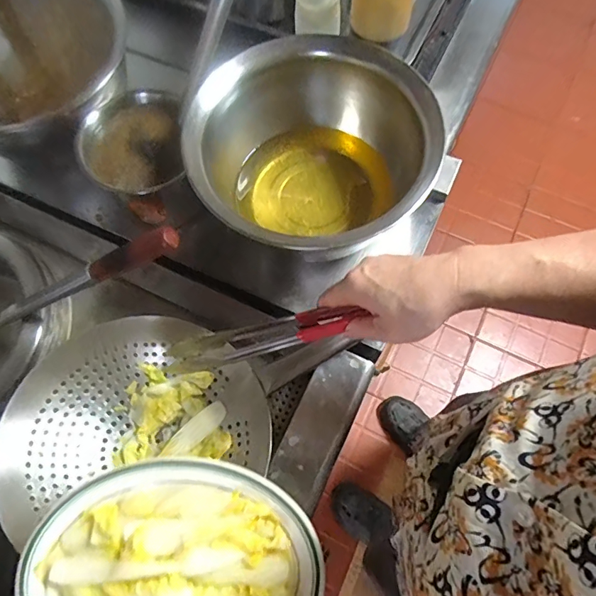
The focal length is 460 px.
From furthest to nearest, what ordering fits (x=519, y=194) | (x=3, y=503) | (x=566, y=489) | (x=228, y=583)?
(x=519, y=194) > (x=3, y=503) > (x=228, y=583) > (x=566, y=489)

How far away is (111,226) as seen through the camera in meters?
0.65

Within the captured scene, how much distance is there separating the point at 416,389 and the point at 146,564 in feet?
3.48

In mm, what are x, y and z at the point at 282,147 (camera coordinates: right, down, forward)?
(-23, -217, 662)

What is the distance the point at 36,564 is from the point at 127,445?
0.19 meters

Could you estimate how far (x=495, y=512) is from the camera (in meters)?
0.25

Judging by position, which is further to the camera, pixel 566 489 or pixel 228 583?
pixel 228 583

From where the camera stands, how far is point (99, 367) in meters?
0.58

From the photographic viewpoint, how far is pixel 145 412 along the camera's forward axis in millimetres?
590

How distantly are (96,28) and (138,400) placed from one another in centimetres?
49.7

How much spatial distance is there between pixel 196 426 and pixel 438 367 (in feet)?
3.10

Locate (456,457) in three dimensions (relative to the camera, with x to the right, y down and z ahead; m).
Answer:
(0.113, 0.113, 0.327)

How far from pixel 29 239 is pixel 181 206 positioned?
0.839ft

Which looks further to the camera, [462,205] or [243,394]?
[462,205]

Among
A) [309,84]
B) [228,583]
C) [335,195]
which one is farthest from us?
[335,195]

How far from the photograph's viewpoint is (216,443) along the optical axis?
0.57m

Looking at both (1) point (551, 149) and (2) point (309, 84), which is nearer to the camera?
(2) point (309, 84)

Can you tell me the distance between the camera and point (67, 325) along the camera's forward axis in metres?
0.66

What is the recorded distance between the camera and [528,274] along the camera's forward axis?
0.35 metres

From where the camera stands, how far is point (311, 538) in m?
0.39

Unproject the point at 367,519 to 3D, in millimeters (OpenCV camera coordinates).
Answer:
(178, 569, 1180)

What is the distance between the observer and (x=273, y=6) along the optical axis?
0.75 meters
